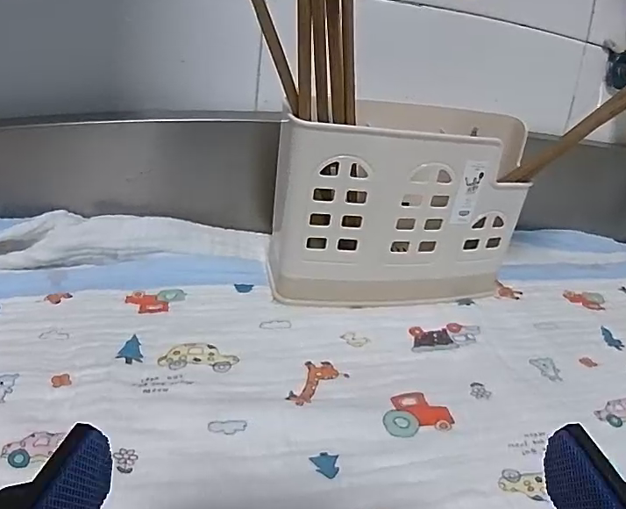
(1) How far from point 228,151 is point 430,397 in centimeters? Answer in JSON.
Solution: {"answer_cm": 24.7}
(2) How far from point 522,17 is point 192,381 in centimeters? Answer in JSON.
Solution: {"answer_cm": 43.2}
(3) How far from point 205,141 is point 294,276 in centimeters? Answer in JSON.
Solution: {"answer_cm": 13.1}
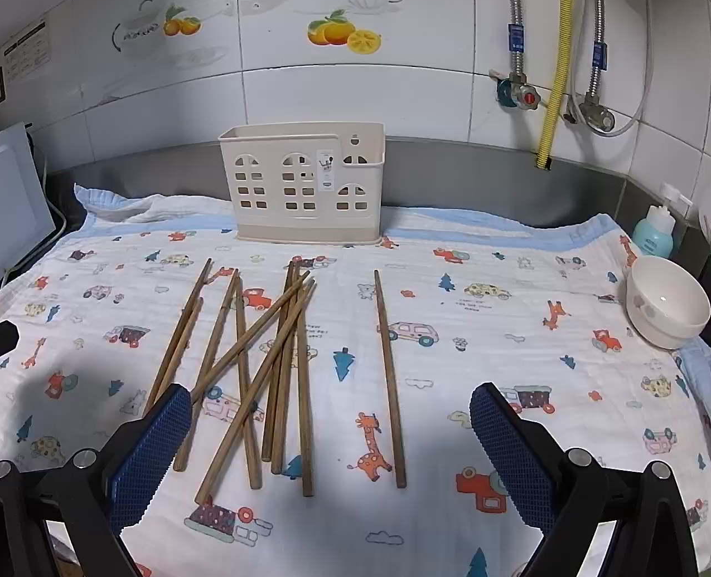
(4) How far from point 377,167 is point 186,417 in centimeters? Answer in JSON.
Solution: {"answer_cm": 33.8}
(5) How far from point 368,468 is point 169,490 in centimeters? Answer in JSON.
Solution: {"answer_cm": 13.9}
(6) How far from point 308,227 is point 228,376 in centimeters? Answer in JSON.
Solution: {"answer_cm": 22.0}
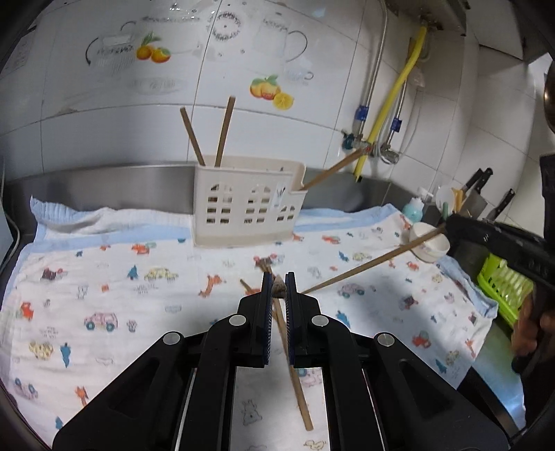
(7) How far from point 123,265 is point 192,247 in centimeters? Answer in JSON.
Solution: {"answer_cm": 12.4}
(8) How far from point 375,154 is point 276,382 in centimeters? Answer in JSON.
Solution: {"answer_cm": 61.0}
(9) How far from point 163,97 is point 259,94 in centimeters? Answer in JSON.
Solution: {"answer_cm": 18.3}
